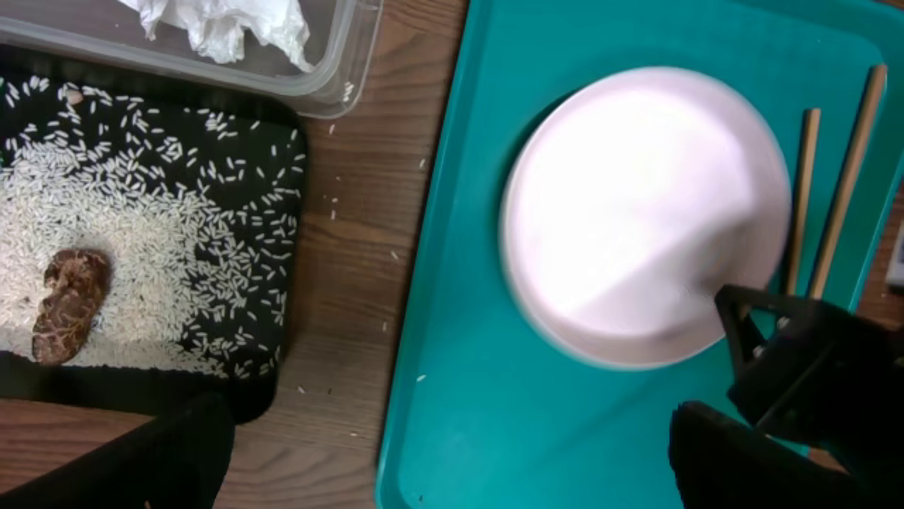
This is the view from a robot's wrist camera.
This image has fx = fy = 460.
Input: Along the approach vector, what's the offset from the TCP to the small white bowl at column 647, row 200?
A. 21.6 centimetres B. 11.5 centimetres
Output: A
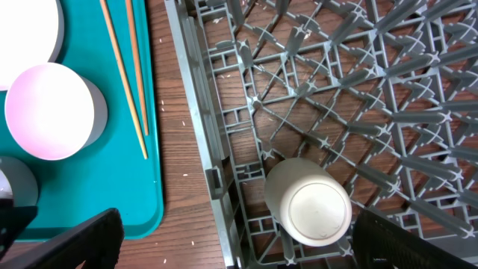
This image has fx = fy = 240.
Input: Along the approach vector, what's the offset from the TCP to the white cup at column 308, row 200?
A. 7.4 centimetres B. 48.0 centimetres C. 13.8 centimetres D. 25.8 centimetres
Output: A
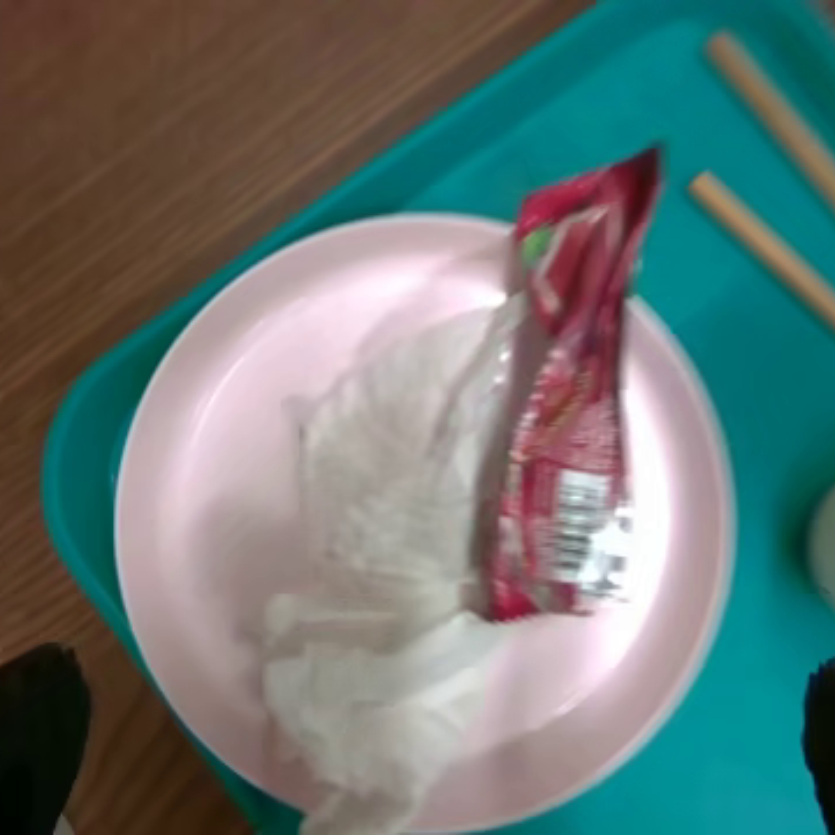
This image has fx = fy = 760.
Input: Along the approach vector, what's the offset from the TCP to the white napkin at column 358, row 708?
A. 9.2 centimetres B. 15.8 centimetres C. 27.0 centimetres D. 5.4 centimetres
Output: A
